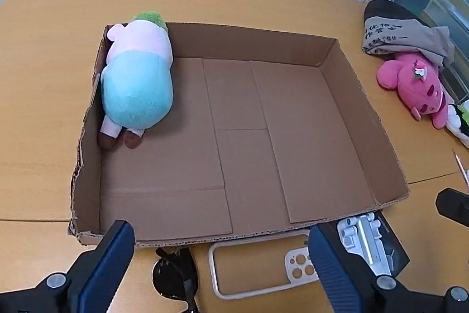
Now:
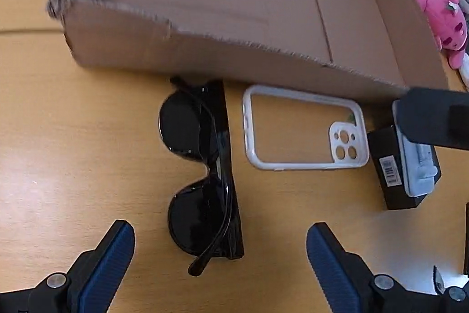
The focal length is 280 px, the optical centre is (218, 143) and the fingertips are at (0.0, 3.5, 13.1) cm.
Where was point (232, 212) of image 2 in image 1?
out of view
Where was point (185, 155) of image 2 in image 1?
[171, 298]
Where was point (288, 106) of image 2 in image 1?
[247, 249]
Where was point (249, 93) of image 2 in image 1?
[212, 249]
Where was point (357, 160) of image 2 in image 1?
[315, 275]
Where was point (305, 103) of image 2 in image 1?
[262, 242]
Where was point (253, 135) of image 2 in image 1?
[216, 278]
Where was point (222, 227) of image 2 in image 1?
out of view
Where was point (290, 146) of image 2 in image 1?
[249, 279]
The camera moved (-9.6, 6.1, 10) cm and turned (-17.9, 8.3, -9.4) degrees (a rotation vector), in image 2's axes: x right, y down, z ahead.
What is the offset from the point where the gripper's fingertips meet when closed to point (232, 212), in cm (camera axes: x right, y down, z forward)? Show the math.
In image 1: out of view, so can't triangulate
Depth ≈ 21.1 cm
Right of the camera = (x - centre x) × depth / focal length = (232 - 218) × 21.1 / 280 = 1.1 cm
Down from the camera = (y - centre y) × depth / focal length = (212 - 143) × 21.1 / 280 = 5.2 cm
Offset = (right, down, depth) - fingertips = (1.1, 5.2, 21.1) - (0.0, 3.5, 13.1) = (1.1, 1.7, 8.0) cm
Would closing now pinch that exact spot? no
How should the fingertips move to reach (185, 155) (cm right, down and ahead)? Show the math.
In image 1: (171, 298)
Lens distortion: too large to triangulate
Depth ≈ 21.9 cm
Right of the camera = (x - centre x) × depth / focal length = (185 - 218) × 21.9 / 280 = -2.6 cm
Down from the camera = (y - centre y) × depth / focal length = (155 - 143) × 21.9 / 280 = 0.9 cm
Offset = (right, down, depth) - fingertips = (-2.6, 0.9, 21.9) - (0.0, 3.5, 13.1) = (-2.6, -2.6, 8.8) cm
Would closing now pinch that exact spot? no
